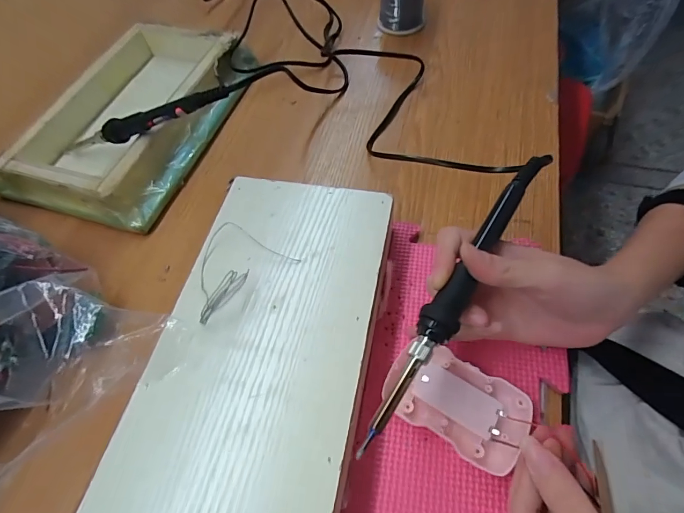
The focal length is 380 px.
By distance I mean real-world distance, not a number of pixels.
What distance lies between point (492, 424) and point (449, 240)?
0.118 meters

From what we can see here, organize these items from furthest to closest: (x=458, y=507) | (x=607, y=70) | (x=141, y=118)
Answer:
1. (x=607, y=70)
2. (x=141, y=118)
3. (x=458, y=507)

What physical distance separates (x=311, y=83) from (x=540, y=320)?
383mm

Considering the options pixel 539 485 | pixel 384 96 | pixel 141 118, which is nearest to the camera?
pixel 539 485

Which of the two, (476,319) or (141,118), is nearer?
(476,319)

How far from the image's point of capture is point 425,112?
1.391 ft

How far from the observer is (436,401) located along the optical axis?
0.247m

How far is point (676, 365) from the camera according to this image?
0.270 meters

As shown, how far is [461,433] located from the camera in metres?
0.238

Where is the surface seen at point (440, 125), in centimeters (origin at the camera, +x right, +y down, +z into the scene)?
(10.6, -14.1, 40.9)

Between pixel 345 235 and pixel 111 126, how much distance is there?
0.860ft

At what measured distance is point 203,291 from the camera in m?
0.266

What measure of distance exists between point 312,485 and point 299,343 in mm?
78

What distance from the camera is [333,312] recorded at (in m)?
0.251

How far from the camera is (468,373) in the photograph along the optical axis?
253 millimetres

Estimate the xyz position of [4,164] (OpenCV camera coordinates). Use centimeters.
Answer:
(-31.2, -8.5, 35.8)

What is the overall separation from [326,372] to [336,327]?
0.029 meters

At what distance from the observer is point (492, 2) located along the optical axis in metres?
1.124

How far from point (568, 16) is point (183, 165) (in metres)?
1.506

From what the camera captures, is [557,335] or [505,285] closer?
[505,285]

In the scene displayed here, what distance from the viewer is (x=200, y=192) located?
0.391 metres

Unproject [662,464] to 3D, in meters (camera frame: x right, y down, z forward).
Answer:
(0.201, 0.131, 0.237)

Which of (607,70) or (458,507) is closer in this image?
(458,507)
